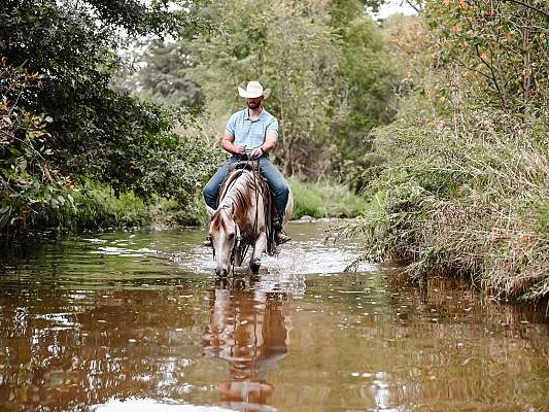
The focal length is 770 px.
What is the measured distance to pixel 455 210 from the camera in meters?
8.82

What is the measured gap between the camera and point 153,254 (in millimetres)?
12762

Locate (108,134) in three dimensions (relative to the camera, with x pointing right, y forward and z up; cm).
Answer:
(-301, 1397, 130)

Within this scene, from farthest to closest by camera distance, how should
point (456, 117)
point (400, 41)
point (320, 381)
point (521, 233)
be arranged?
1. point (400, 41)
2. point (456, 117)
3. point (521, 233)
4. point (320, 381)

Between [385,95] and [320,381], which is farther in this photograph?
[385,95]

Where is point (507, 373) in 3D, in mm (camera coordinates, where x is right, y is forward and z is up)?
(1462, 4815, -1051)

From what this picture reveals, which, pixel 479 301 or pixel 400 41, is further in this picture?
pixel 400 41

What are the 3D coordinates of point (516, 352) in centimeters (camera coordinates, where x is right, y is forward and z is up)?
(171, 540, -103)

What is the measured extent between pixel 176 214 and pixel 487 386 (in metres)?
17.7

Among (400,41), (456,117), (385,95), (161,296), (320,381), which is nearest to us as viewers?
(320,381)

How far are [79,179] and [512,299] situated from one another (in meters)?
8.22

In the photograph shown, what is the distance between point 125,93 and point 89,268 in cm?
504

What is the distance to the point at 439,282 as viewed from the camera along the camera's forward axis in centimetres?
936

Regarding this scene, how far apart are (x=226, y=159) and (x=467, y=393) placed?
11144mm

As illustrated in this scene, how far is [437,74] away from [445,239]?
9969mm

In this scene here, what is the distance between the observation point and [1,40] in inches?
458

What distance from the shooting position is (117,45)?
45.7 ft

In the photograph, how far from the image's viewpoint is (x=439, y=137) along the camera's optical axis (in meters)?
9.71

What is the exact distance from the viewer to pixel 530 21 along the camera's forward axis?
12249mm

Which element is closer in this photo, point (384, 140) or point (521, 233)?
point (521, 233)

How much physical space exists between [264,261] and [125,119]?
398cm

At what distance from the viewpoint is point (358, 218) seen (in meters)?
10.2

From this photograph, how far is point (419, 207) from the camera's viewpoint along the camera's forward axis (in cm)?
973
